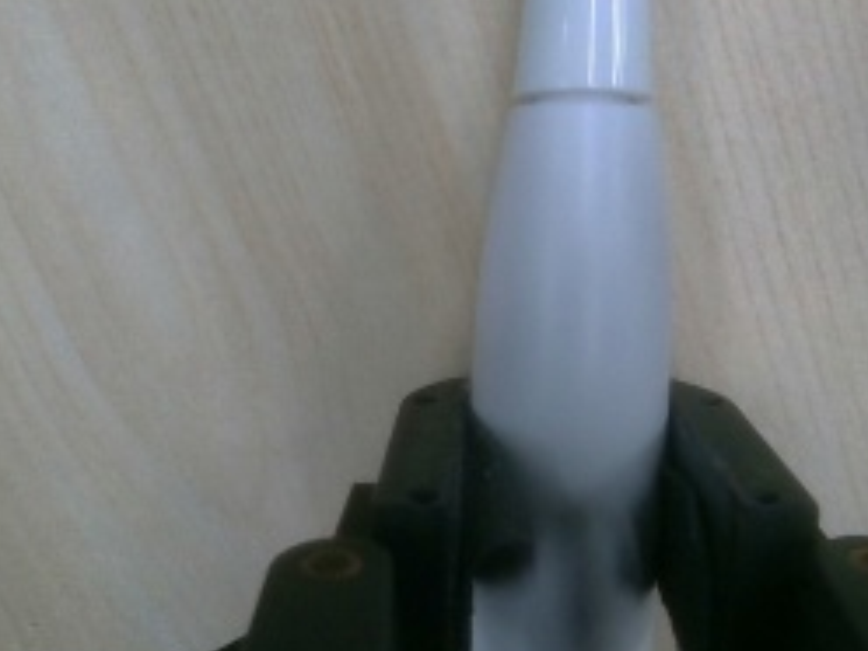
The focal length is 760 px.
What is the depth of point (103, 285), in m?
0.108
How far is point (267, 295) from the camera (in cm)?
10.8
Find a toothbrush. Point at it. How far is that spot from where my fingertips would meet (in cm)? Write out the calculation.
Where the fingertips would meet: pixel (548, 432), depth ~ 11.2 cm
Toothbrush: pixel (568, 372), depth ~ 8.1 cm
Ahead = object depth - fingertip depth = 8.1 - 11.2 = -3.1 cm
Right of the fingertips ~ 0.0 cm
Down from the fingertips ~ -0.8 cm
Total distance = sqrt(ahead**2 + right**2 + down**2) = sqrt((-3.1)**2 + 0.0**2 + (-0.8)**2) = 3.2 cm
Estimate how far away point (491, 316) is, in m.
0.084
